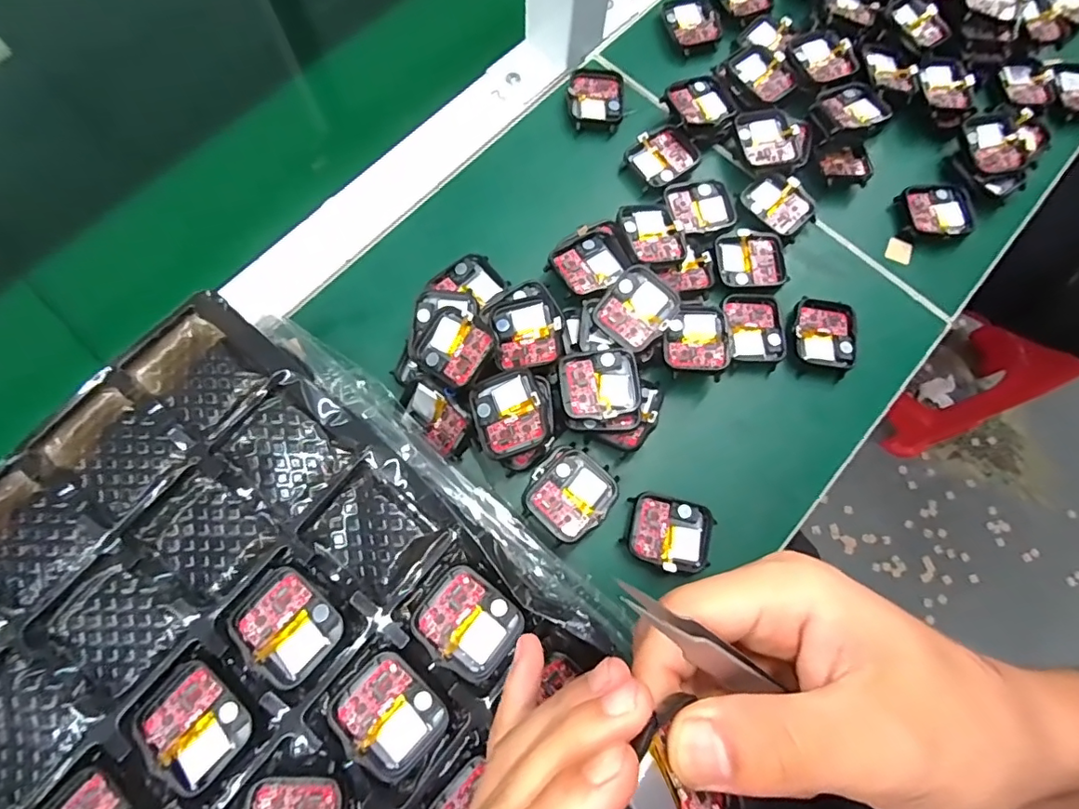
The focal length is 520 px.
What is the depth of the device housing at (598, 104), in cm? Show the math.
Edges: (595, 69), (595, 128)
Physical size ≈ 4.0 cm
Size in the image = 128 - 69 = 59 px
Distance from the camera = focal length · physical size / size in the image = 520 · 4.0 / 59 = 35.3 cm
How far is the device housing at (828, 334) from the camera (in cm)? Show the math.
Edges: (824, 301), (824, 368)
Physical size ≈ 4.0 cm
Size in the image = 368 - 301 = 67 px
Distance from the camera = focal length · physical size / size in the image = 520 · 4.0 / 67 = 31.0 cm
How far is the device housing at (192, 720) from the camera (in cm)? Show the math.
Edges: (229, 688), (149, 772)
Physical size ≈ 4.7 cm
Size in the image = √((229 - 149)² + (772 - 688)²) = 116 px
Distance from the camera = focal length · physical size / size in the image = 520 · 4.7 / 116 = 21.1 cm
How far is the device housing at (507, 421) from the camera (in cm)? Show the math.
Edges: (509, 372), (509, 459)
Physical size ≈ 4.5 cm
Size in the image = 459 - 372 = 87 px
Distance from the camera = focal length · physical size / size in the image = 520 · 4.5 / 87 = 26.9 cm
